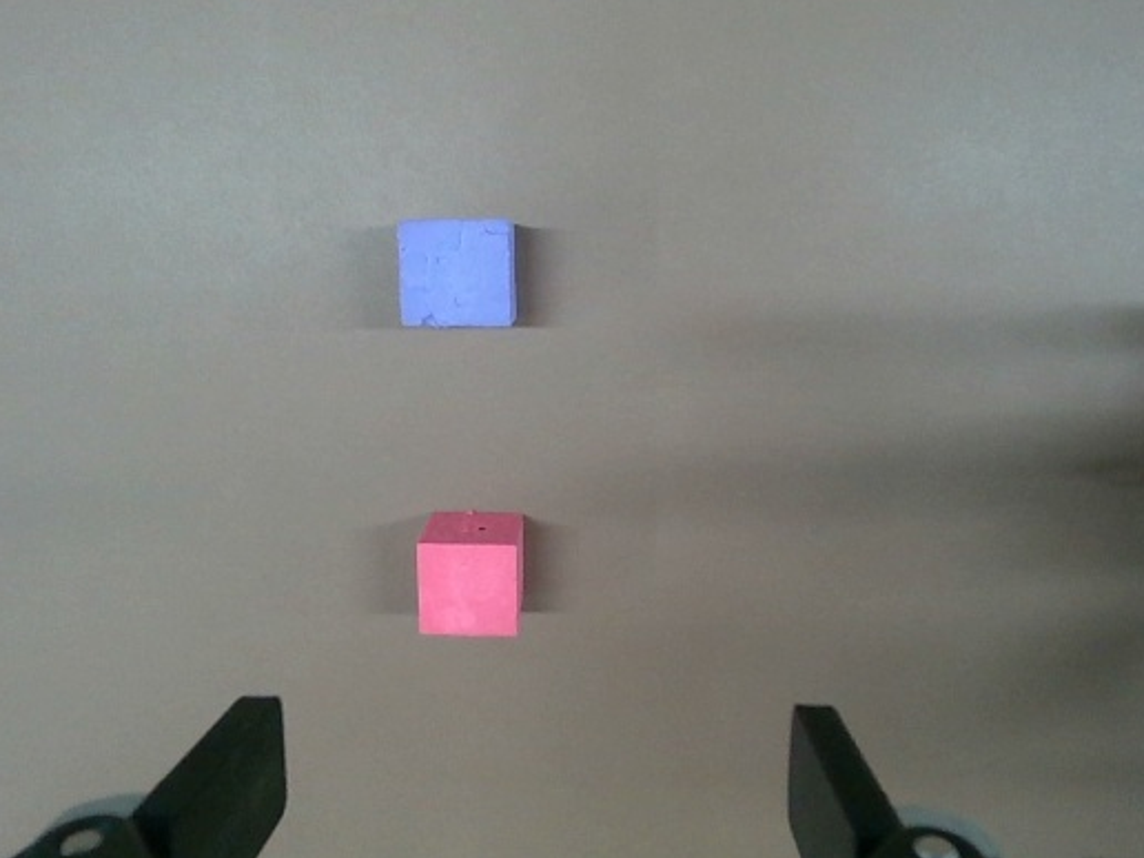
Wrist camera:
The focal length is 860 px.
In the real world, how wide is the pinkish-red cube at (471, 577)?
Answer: From the image, the width of the pinkish-red cube at (471, 577) is estimated at 64 mm.
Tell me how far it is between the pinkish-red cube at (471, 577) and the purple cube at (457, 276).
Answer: The vector from the pinkish-red cube at (471, 577) to the purple cube at (457, 276) has a length of 178 mm.
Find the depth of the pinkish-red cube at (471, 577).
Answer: From the lens, the pinkish-red cube at (471, 577) is about 515 mm away.
